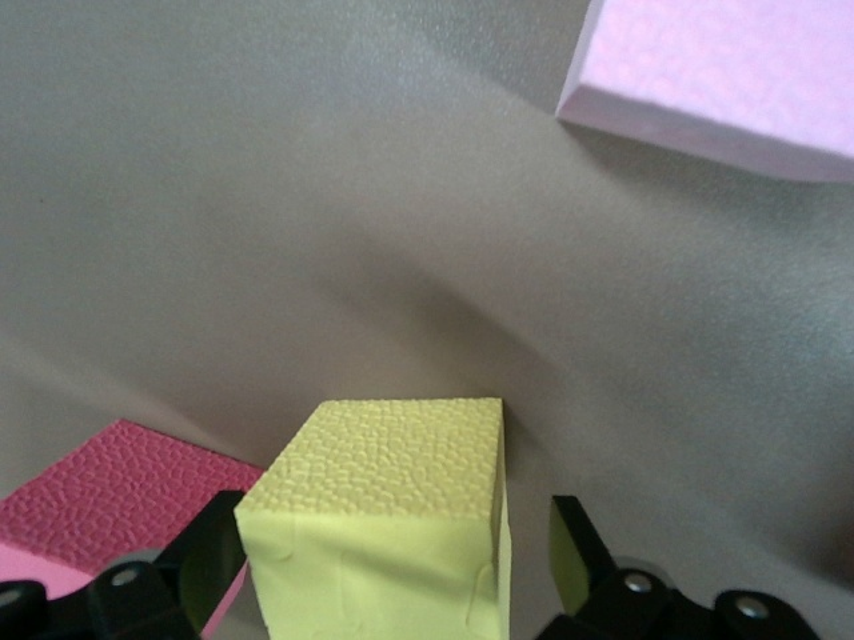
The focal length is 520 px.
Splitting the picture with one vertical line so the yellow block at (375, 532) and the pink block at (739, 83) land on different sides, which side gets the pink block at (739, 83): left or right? right
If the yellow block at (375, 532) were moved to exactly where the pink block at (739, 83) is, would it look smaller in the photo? no
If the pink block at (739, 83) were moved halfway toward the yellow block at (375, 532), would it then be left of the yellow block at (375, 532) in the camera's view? no
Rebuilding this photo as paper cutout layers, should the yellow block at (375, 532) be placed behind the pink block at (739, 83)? yes
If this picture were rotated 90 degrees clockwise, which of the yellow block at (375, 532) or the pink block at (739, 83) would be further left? the yellow block
